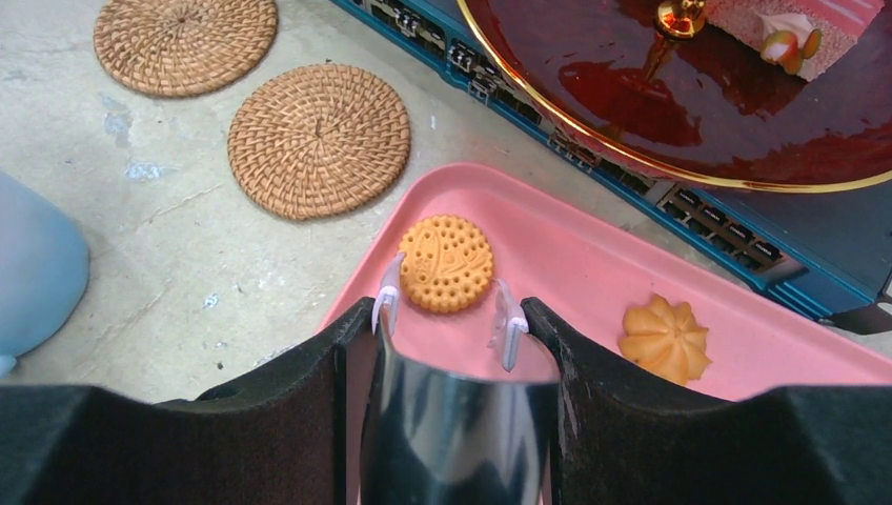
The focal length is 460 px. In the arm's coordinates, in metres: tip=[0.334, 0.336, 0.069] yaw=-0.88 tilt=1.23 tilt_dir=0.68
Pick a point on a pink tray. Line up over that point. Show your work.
Pink tray: pixel (571, 262)
Going straight down, the gripper lands at: (447, 341)
Offset right in the image ≈ 0.063 m
Offset up in the image ≈ 0.040 m
Image right, in the arm's axes = (cos(yaw), sin(yaw)) = (cos(-0.88), sin(-0.88)) = (0.637, -0.771)
Image up, in the arm's axes = (-sin(yaw), cos(yaw)) = (0.771, 0.637)
Move = offset right × image right + offset up × image up = 0.063 × (0.637, -0.771) + 0.040 × (0.771, 0.637) = (0.071, -0.023) m
Goal = tip + move = (0.334, 0.336) + (0.071, -0.023) = (0.405, 0.313) m
Length of the move = √(0.071² + (-0.023)²) = 0.075 m
Lined up before moving (within 0.02 m)? 0.075 ≥ 0.02, so no
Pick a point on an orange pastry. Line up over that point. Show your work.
Orange pastry: pixel (664, 341)
Going straight down, the gripper lands at: (447, 341)
Offset right in the image ≈ 0.100 m
Offset up in the image ≈ -0.002 m
Image right, in the arm's axes = (cos(yaw), sin(yaw)) = (cos(-0.88), sin(-0.88)) = (0.637, -0.771)
Image up, in the arm's axes = (-sin(yaw), cos(yaw)) = (0.771, 0.637)
Move = offset right × image right + offset up × image up = 0.100 × (0.637, -0.771) + (-0.002) × (0.771, 0.637) = (0.062, -0.078) m
Goal = tip + move = (0.334, 0.336) + (0.062, -0.078) = (0.396, 0.258) m
Length of the move = √(0.062² + (-0.078)²) = 0.100 m
Lined up before moving (within 0.02 m)? 0.100 ≥ 0.02, so no
